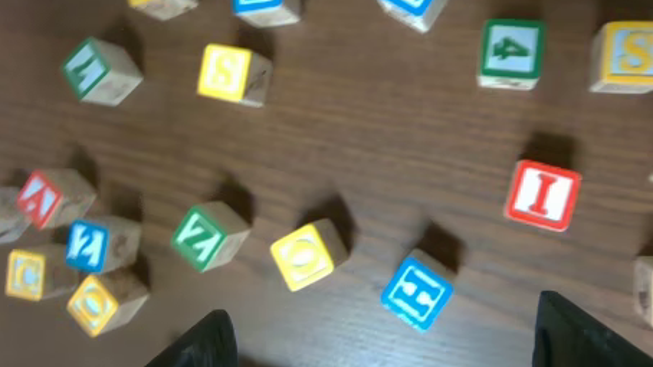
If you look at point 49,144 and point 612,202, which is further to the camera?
point 49,144

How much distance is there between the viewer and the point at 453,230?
0.883 ft

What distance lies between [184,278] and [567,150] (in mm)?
258

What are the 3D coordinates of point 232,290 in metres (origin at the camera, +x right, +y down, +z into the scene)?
(-0.061, 0.070, 0.318)

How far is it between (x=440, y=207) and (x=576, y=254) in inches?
3.10

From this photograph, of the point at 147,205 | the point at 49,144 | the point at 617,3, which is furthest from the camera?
the point at 49,144

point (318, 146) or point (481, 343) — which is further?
point (318, 146)

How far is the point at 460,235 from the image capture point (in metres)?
0.268

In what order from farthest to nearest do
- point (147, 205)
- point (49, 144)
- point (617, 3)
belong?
point (49, 144) > point (147, 205) > point (617, 3)

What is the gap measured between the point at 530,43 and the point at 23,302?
0.398 meters

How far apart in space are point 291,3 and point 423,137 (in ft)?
0.372

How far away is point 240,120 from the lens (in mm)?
313

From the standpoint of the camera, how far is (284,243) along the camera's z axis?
0.272m

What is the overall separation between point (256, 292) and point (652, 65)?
0.854ft

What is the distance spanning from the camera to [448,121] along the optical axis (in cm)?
26.9

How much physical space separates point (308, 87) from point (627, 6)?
7.42 inches

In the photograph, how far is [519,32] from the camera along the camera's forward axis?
0.226 meters

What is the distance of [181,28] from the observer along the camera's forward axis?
327 mm

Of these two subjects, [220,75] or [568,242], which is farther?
[220,75]

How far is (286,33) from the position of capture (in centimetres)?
30.1

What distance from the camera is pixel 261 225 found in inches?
12.21

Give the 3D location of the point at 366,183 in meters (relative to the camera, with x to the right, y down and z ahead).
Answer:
(0.025, 0.000, 0.286)

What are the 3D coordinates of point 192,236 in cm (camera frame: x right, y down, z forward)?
(-8.0, 3.2, 29.2)
